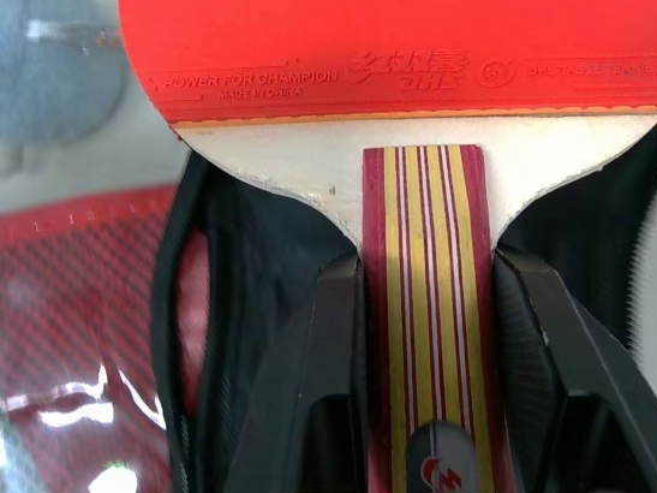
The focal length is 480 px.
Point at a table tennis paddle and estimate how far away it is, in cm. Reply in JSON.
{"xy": [511, 57], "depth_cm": 10.2}
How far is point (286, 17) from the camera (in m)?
0.10
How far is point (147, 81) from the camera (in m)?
0.10
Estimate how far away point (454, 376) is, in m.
0.08
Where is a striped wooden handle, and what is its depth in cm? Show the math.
Pixel: (425, 207)
Edges: (372, 327), (492, 324)
Span in the image = √((492 − 372)² + (327 − 324)²) = 120 px
Physical span ≈ 2.1 cm
Depth = focal length × physical span / span in the image = 480 × 2.1 / 120 = 8.4 cm
